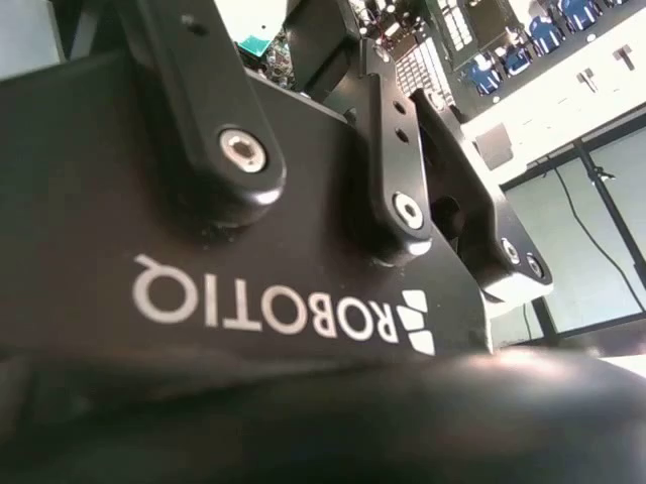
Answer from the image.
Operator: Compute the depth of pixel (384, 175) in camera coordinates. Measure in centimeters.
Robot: Its depth is about 9.0 centimeters.
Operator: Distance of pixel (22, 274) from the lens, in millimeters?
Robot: That's 48 millimeters.
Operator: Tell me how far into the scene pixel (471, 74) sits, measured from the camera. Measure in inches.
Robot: Roughly 13.5 inches.
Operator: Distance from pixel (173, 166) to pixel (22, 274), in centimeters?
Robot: Straight line: 2.6 centimeters.
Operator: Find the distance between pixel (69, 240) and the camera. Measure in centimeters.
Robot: Somewhere near 5.3 centimeters.
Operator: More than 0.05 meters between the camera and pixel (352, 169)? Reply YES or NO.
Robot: YES
